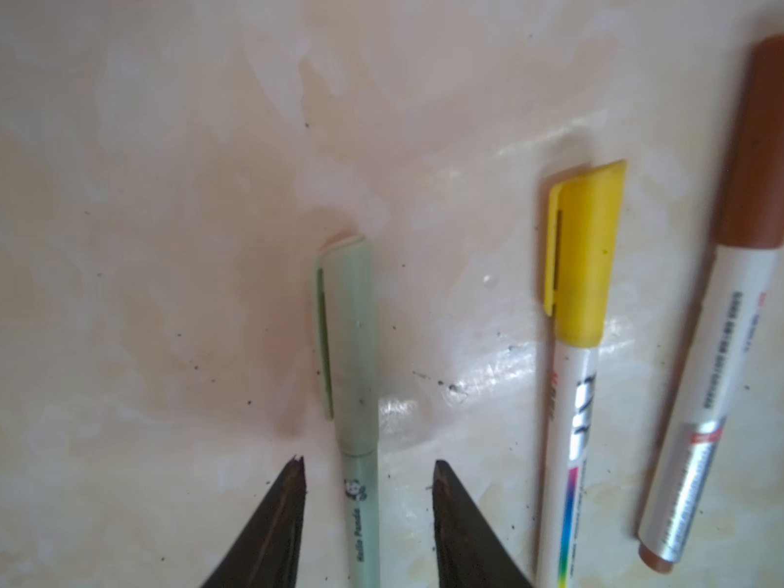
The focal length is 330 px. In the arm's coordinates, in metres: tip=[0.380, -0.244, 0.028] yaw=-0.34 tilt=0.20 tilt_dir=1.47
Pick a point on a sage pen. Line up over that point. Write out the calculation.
Sage pen: pixel (357, 407)
Where the gripper would land: (365, 469)
Offset right in the image ≈ -0.002 m
Offset up in the image ≈ 0.020 m
Image right, in the arm's axes = (cos(yaw), sin(yaw)) = (cos(-0.34), sin(-0.34)) = (0.943, -0.333)
Image up, in the arm's axes = (-sin(yaw), cos(yaw)) = (0.333, 0.943)
Move = offset right * image right + offset up * image up = -0.002 * (0.943, -0.333) + 0.020 * (0.333, 0.943) = (0.005, 0.020) m
Target = tip + move = (0.380, -0.244) + (0.005, 0.020) = (0.385, -0.224) m
Length of the move = sqrt(0.005^2 + 0.020^2) = 0.021 m
Lined up already (within 0.02 m)? 0.021 >= 0.02, so no
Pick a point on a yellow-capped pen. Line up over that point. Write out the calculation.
Yellow-capped pen: pixel (575, 376)
Where the gripper would land: (365, 469)
Offset right in the image ≈ 0.058 m
Offset up in the image ≈ 0.028 m
Image right, in the arm's axes = (cos(yaw), sin(yaw)) = (cos(-0.34), sin(-0.34)) = (0.943, -0.333)
Image up, in the arm's axes = (-sin(yaw), cos(yaw)) = (0.333, 0.943)
Move = offset right * image right + offset up * image up = 0.058 * (0.943, -0.333) + 0.028 * (0.333, 0.943) = (0.064, 0.007) m
Target = tip + move = (0.380, -0.244) + (0.064, 0.007) = (0.444, -0.237) m
Length of the move = sqrt(0.064^2 + 0.007^2) = 0.064 m
Lined up already (within 0.02 m)? 0.064 >= 0.02, so no
